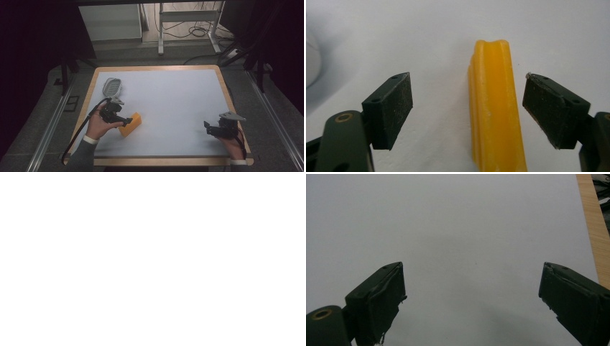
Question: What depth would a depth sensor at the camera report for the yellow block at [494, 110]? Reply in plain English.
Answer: Roughly 11.9 centimeters.

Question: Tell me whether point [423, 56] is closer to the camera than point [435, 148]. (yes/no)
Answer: no

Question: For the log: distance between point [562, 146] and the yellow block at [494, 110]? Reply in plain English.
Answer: That's roughly 5.1 centimeters.

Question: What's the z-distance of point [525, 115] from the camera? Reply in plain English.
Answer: Somewhere near 18.4 centimeters.

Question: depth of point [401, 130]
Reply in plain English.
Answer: Roughly 17.5 centimeters from the viewpoint.

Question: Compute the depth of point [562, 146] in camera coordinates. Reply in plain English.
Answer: 7.6 centimeters, roughly.

